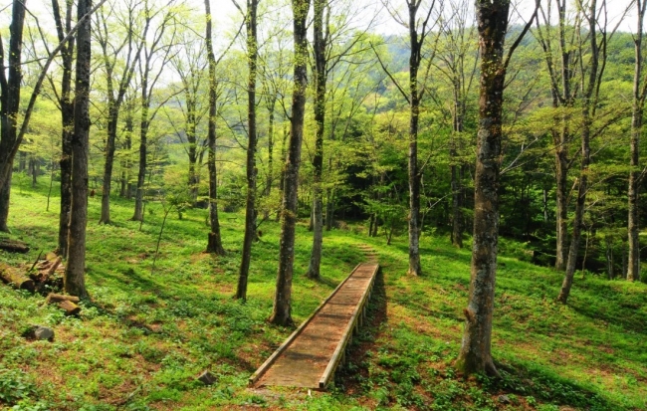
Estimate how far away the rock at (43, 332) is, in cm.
584.4
